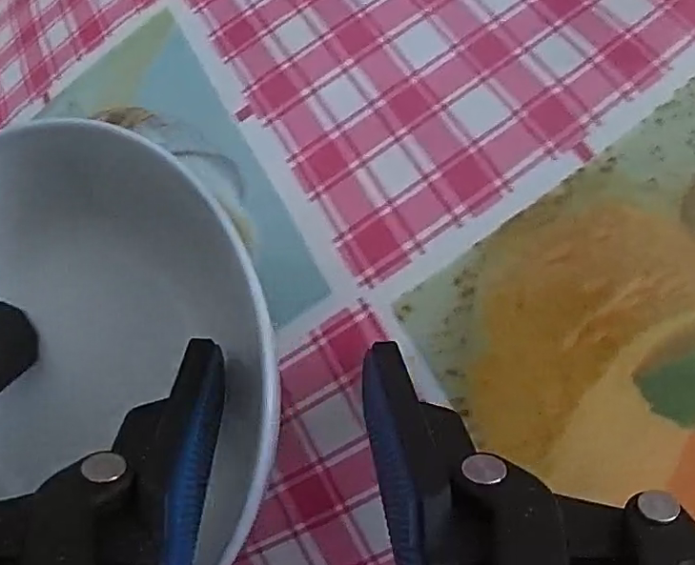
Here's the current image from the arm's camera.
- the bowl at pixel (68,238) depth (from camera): 13.1 cm
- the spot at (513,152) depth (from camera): 13.4 cm
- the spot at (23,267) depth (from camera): 12.9 cm
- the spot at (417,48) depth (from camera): 14.7 cm
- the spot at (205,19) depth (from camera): 17.0 cm
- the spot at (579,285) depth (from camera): 12.4 cm
